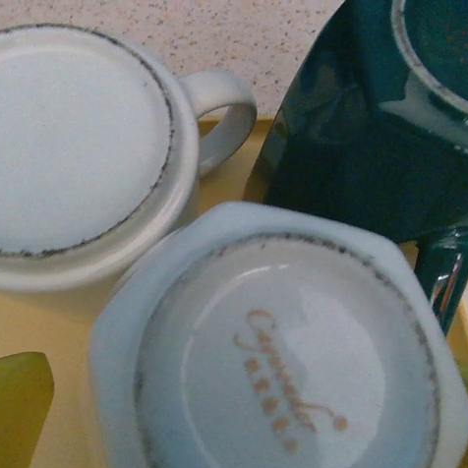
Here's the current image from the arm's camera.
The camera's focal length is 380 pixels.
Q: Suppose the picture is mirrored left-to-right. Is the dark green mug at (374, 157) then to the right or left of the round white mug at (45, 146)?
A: Left
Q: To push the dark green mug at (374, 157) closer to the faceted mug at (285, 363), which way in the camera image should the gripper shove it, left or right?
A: Left
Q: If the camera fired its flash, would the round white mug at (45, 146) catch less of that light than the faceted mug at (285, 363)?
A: Yes
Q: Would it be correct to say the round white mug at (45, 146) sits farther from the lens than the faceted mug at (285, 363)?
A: Yes
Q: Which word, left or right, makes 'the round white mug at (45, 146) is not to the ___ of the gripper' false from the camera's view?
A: Left
